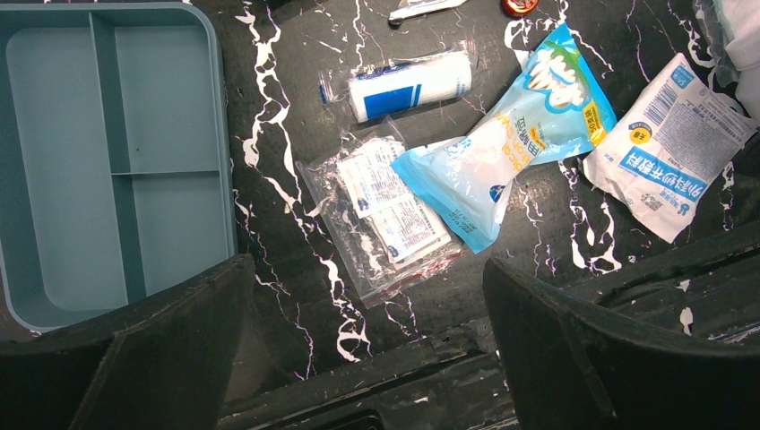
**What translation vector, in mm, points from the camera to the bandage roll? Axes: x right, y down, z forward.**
28, -90, 259

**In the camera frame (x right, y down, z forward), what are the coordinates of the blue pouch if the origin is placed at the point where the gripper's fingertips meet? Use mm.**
130, -89, 128

